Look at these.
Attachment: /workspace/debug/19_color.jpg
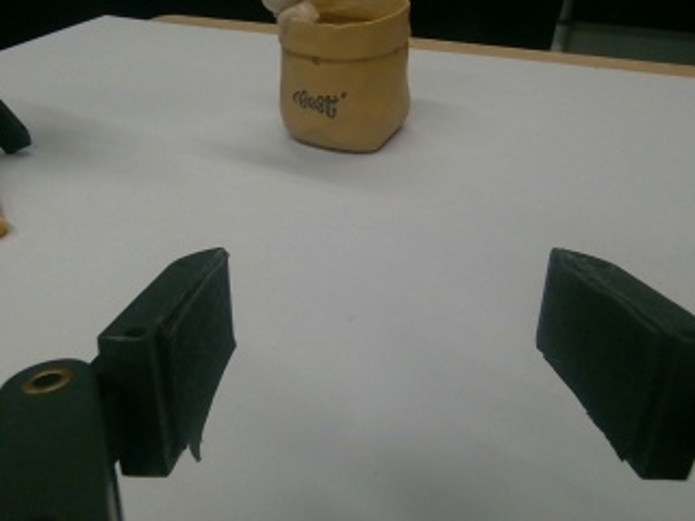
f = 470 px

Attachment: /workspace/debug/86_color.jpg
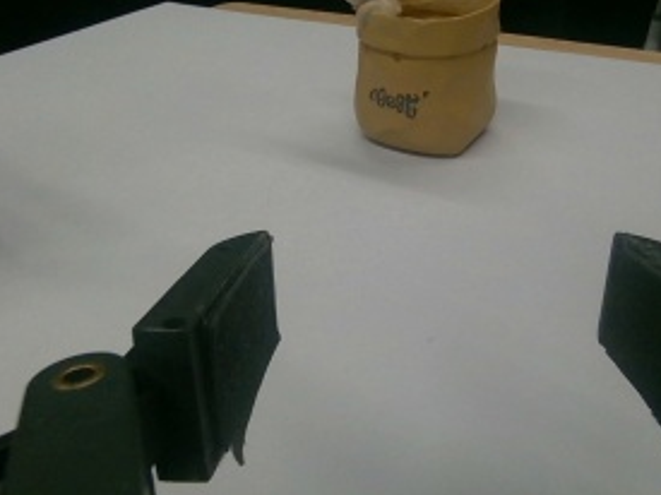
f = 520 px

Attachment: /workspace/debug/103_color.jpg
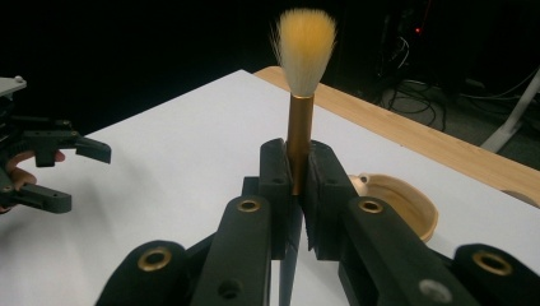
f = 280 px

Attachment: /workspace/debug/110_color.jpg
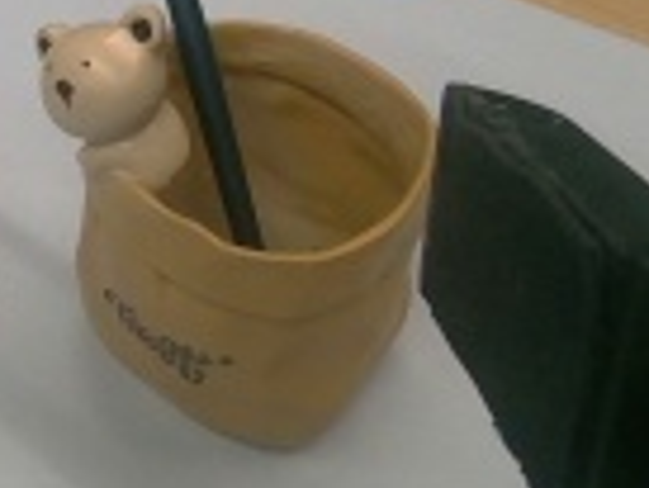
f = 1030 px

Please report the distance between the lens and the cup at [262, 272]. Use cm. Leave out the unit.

20.7

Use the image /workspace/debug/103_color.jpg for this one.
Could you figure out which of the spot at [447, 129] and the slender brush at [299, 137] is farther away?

spot at [447, 129]

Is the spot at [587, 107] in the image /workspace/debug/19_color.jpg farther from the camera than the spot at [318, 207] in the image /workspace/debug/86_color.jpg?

Yes

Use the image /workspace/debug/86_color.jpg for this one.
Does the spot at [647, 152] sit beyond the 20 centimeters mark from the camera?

Yes

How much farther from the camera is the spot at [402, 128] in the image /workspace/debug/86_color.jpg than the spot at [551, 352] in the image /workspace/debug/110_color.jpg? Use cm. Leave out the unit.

20.3

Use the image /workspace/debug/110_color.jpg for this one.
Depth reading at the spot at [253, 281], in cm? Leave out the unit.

20.9

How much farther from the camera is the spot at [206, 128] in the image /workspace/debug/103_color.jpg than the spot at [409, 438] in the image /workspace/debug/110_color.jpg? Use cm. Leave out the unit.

21.3

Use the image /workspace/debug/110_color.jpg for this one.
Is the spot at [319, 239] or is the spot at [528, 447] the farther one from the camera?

spot at [319, 239]

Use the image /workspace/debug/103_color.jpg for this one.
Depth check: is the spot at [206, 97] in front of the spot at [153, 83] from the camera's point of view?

Yes

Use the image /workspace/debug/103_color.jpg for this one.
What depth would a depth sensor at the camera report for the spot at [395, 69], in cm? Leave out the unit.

175.2

